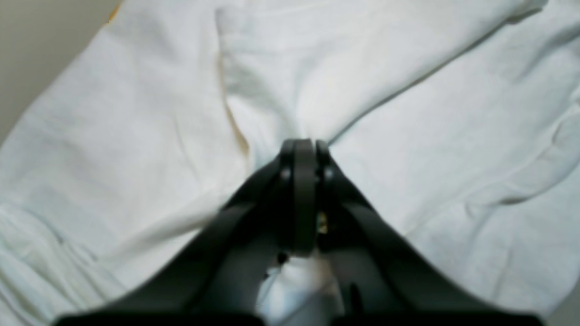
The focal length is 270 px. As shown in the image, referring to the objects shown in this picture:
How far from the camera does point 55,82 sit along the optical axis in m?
0.13

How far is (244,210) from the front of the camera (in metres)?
0.08

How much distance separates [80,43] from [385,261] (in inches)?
6.62

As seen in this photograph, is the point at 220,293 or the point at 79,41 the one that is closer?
the point at 220,293

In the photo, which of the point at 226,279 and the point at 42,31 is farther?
the point at 42,31

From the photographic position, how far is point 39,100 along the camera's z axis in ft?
0.44

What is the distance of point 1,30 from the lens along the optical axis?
138mm

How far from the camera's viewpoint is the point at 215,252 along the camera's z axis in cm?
6.4

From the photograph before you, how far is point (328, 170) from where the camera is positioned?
0.10m

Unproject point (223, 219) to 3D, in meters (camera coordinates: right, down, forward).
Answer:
(-0.019, 0.016, 0.077)

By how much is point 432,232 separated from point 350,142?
0.184 feet

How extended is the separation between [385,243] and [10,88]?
0.18m

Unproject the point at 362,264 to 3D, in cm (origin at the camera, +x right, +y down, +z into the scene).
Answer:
(1.9, 2.7, 7.0)

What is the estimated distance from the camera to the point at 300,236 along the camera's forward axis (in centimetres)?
10.0

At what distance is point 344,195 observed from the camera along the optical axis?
0.285ft

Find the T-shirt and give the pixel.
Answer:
(405, 139)

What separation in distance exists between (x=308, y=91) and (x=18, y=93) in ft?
0.46

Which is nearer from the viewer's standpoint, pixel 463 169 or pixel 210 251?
pixel 210 251
